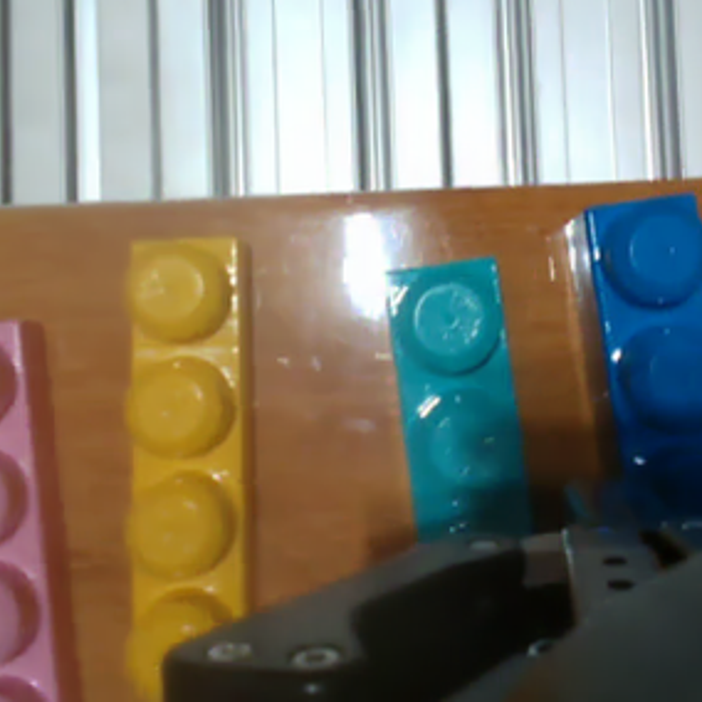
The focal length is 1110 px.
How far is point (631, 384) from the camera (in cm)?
28.9
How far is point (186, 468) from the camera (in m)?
0.310
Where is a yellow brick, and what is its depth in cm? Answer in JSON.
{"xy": [189, 406], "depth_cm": 29.8}
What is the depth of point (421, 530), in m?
0.295
